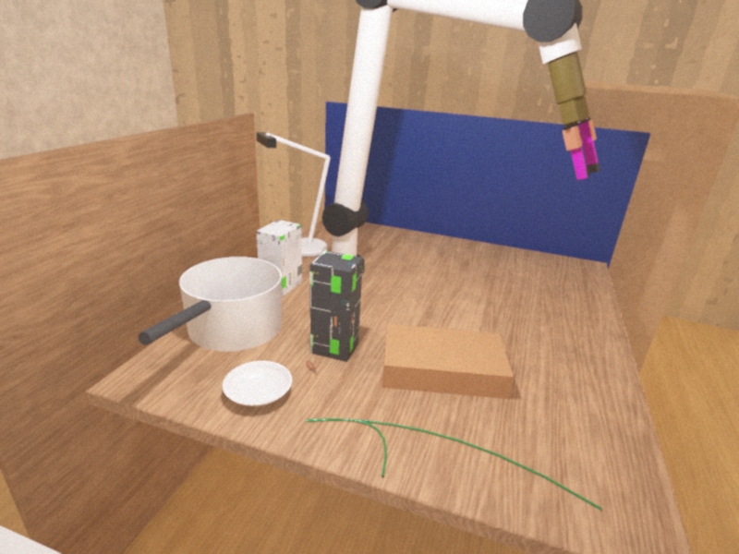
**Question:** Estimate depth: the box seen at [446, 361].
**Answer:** 835 mm

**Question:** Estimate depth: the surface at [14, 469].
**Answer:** 1010 mm

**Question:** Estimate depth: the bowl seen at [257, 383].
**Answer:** 824 mm

